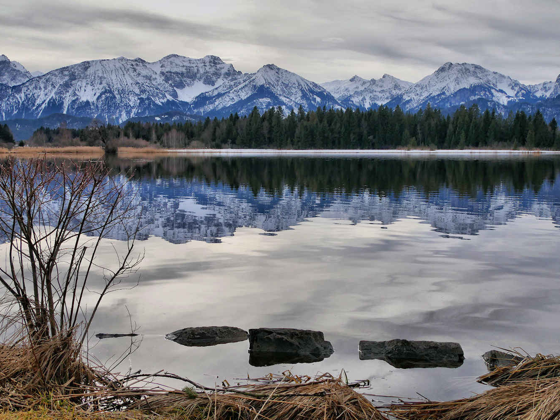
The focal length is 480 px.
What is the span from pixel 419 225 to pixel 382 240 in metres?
3.41

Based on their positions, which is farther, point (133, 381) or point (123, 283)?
point (123, 283)

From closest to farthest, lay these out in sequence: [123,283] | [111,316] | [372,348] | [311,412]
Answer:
[311,412], [372,348], [111,316], [123,283]

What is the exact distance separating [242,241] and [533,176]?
126 feet

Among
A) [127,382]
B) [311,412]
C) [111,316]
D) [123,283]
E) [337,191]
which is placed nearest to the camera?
[311,412]

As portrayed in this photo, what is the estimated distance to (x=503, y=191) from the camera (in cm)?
3066

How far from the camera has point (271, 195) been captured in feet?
94.1

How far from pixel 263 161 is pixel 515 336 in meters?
67.8

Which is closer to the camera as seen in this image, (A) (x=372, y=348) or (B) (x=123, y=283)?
(A) (x=372, y=348)

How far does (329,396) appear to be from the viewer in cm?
456

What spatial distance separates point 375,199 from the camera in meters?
27.2

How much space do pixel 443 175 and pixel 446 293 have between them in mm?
37550

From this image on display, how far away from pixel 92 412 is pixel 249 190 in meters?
26.9

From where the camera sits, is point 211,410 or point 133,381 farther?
point 133,381

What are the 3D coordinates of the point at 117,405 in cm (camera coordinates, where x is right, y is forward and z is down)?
(-168, 502, 202)

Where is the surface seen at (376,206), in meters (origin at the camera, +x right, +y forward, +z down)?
(4.92, 24.27, -0.19)

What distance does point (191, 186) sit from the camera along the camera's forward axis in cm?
3481

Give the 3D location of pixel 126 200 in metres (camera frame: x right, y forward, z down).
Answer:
(-7.88, 24.94, -0.48)

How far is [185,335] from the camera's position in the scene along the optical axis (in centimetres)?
780

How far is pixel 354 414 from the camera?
4.48 m

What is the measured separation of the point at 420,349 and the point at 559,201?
23.3m

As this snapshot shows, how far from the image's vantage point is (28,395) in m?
4.94

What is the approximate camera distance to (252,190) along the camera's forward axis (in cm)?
3137
